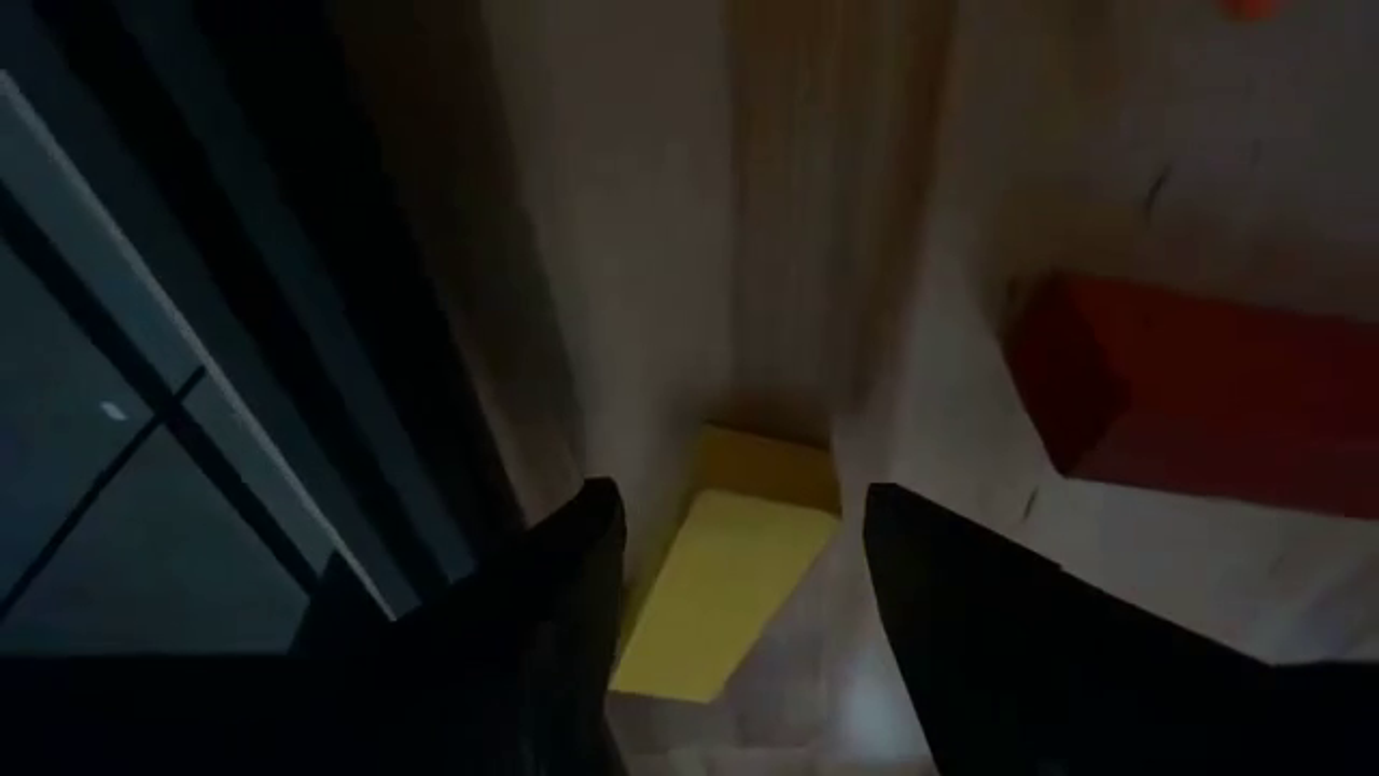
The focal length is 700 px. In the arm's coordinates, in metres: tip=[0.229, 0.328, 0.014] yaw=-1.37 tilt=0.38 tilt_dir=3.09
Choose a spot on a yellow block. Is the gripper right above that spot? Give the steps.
Yellow block: at (722, 565)
Where the gripper would land: (758, 515)
Offset right in the image: about -0.005 m
Offset up in the image: about -0.010 m
Image right, in the arm's axes = (cos(yaw), sin(yaw)) = (cos(-1.37), sin(-1.37)) = (0.199, -0.980)
Image up, in the arm's axes = (-sin(yaw), cos(yaw)) = (0.980, 0.199)
Move = offset right * image right + offset up * image up = -0.005 * (0.199, -0.980) + (-0.010) * (0.980, 0.199) = (-0.011, 0.003) m
New position = tip + move = (0.229, 0.328) + (-0.011, 0.003) = (0.218, 0.331) m
Distance to move = sqrt((-0.011)^2 + 0.003^2) = 0.011 m
Lined up (within 0.02 m)? 0.011 < 0.02, so yes
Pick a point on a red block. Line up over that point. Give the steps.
Red block: at (1196, 399)
Where the gripper would land: (758, 515)
Offset right in the image: about 0.049 m
Offset up in the image: about 0.034 m
Image right, in the arm's axes = (cos(yaw), sin(yaw)) = (cos(-1.37), sin(-1.37)) = (0.199, -0.980)
Image up, in the arm's axes = (-sin(yaw), cos(yaw)) = (0.980, 0.199)
Move = offset right * image right + offset up * image up = 0.049 * (0.199, -0.980) + 0.034 * (0.980, 0.199) = (0.043, -0.041) m
New position = tip + move = (0.229, 0.328) + (0.043, -0.041) = (0.272, 0.287) m
Distance to move = sqrt(0.043^2 + (-0.041)^2) = 0.059 m
Already lined up (within 0.02 m)? 0.059 >= 0.02, so no
